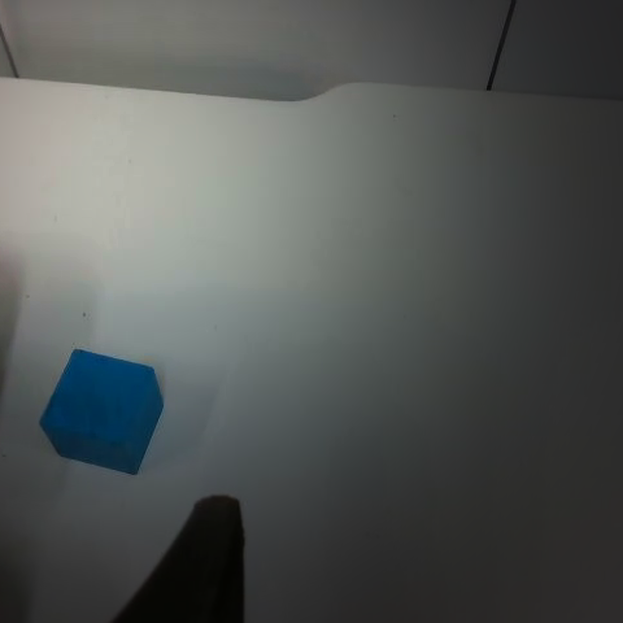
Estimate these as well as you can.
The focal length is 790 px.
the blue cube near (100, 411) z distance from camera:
43.5 cm
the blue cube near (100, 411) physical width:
6.6 cm
